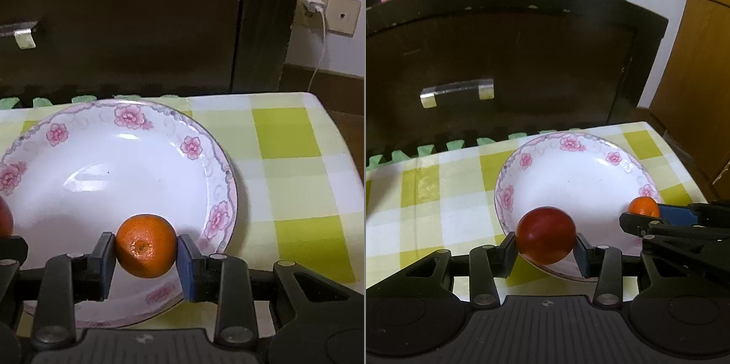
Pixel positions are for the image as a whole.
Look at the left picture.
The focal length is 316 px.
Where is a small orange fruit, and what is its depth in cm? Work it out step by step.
Location: (147, 245)
Edges: (145, 214), (145, 278)
Size in pixels = 278 − 214 = 64 px
Real size ≈ 2.9 cm
Distance = focal length × real size / size in pixels = 316 × 2.9 / 64 = 14.3 cm
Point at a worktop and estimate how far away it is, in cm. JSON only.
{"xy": [289, 145], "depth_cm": 25.0}
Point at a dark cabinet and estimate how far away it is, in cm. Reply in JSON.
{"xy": [78, 2], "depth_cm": 24.1}
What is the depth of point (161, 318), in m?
0.182
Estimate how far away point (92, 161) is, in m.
0.254
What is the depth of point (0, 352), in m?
0.048
